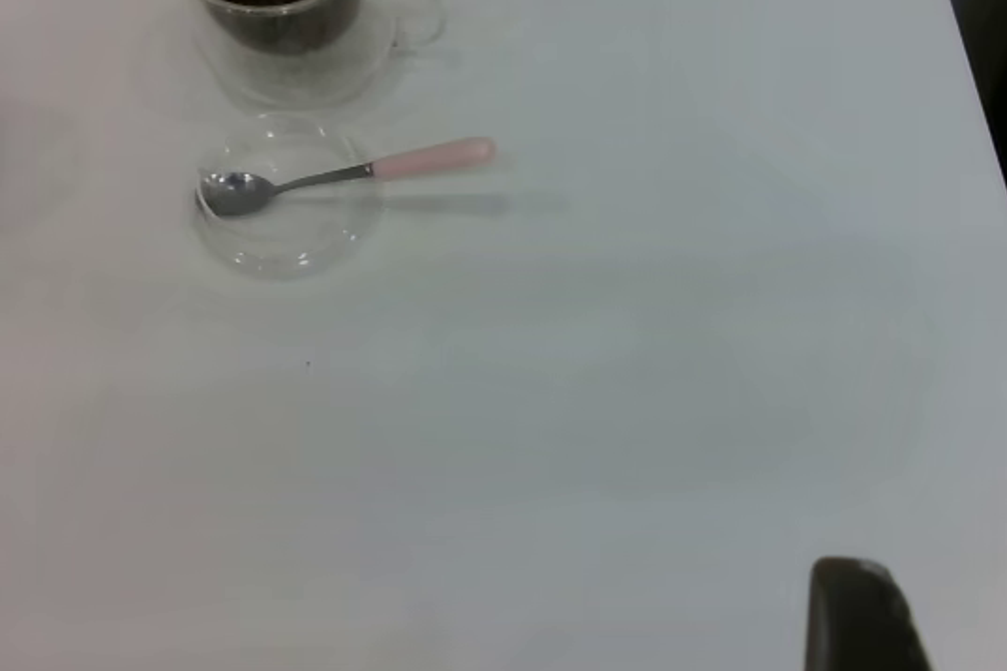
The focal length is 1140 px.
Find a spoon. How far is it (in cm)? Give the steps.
Pixel: (231, 193)
Opposite edges: (203, 198), (489, 159)
Size in the image = √((489 - 203)² + (198 - 159)²) = 289 px
Actual size ≈ 13.8 cm
Distance from the camera = focal length × actual size / size in the image = 1140 × 13.8 / 289 = 54.4 cm
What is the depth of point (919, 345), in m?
0.525
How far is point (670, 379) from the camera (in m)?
0.514
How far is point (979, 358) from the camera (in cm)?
52.2
